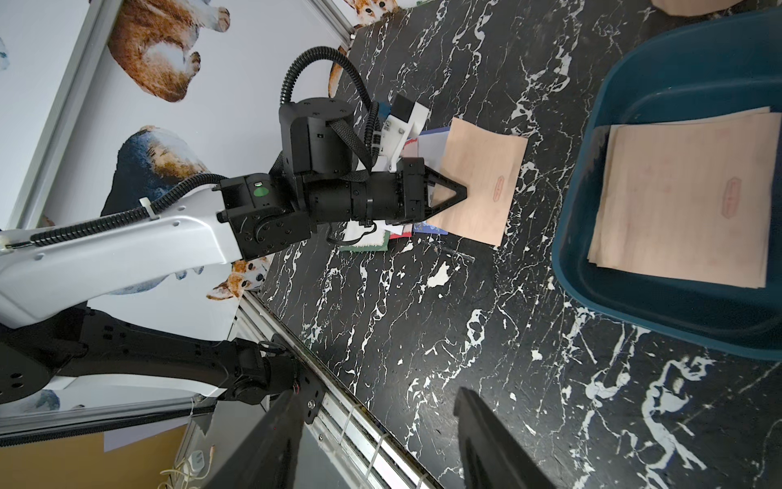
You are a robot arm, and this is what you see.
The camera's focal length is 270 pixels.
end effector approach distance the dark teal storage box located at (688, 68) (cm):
23.7
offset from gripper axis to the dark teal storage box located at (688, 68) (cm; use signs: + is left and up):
-28.5, 11.3
